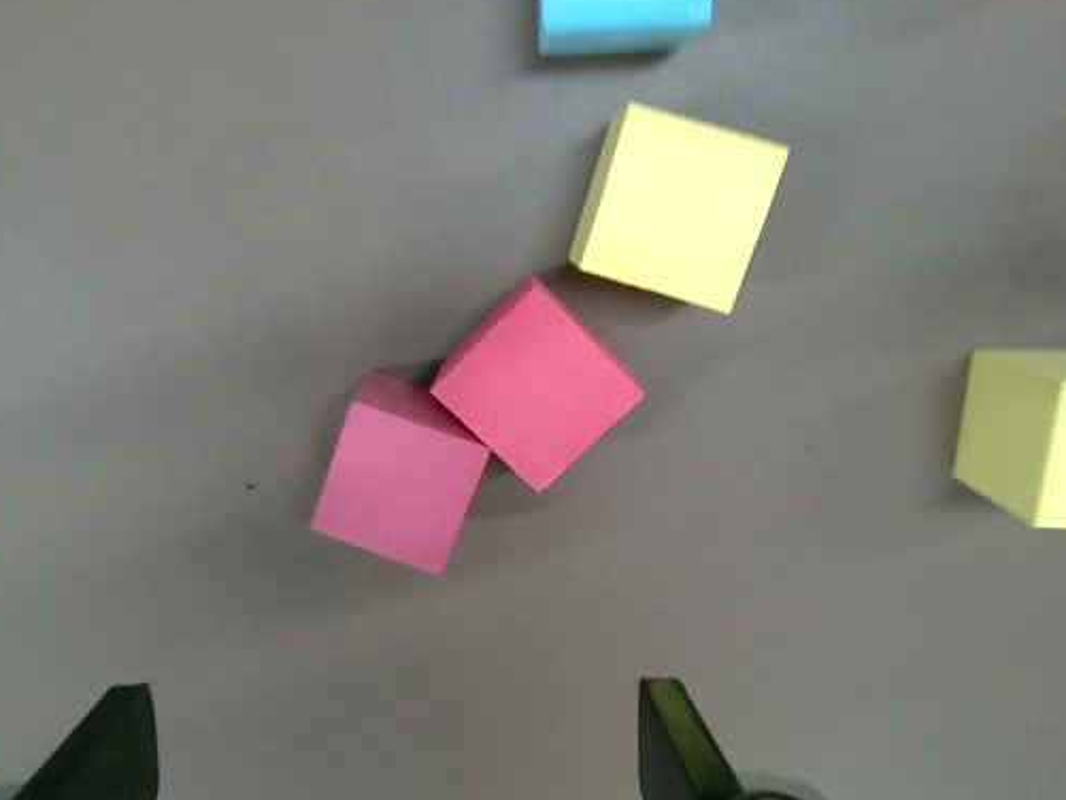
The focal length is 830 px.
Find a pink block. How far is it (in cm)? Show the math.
Position in the image: (539, 388)
Edge pixels: (483, 439), (590, 332)
Span in pixels = √((590 - 483)² + (439 - 332)²) = 151 px
Physical span ≈ 5.8 cm
Depth = focal length × physical span / span in pixels = 830 × 5.8 / 151 = 31.9 cm
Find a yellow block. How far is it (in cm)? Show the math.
Position in the image: (681, 192)
Edge pixels: (653, 290), (703, 122)
Span in pixels = √((703 - 653)² + (290 - 122)²) = 175 px
Physical span ≈ 6.1 cm
Depth = focal length × physical span / span in pixels = 830 × 6.1 / 175 = 28.9 cm
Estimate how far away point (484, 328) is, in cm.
34.0
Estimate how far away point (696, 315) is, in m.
0.366
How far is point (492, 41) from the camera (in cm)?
34.4
